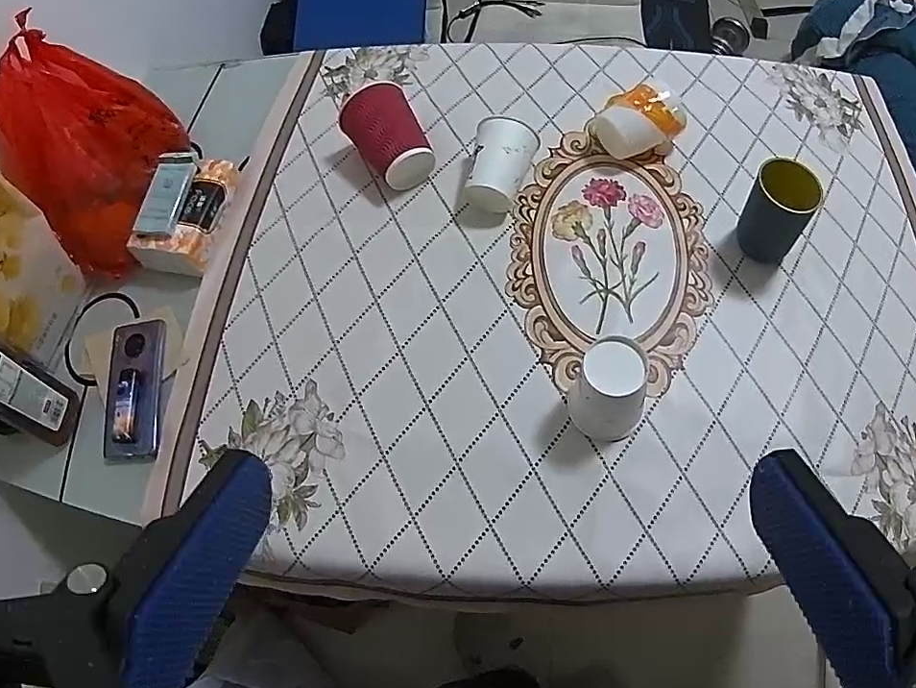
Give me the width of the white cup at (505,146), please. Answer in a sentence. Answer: The white cup at (505,146) measures 6.2 cm across.
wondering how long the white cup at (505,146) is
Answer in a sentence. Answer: The longest side of the white cup at (505,146) is approximately 10.5 cm.
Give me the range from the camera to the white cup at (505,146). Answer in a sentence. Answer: Seen from the camera, the white cup at (505,146) lies at a depth of 61.7 cm.
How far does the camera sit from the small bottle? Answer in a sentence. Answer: Along the camera's viewing axis, the small bottle is 46.8 cm out.
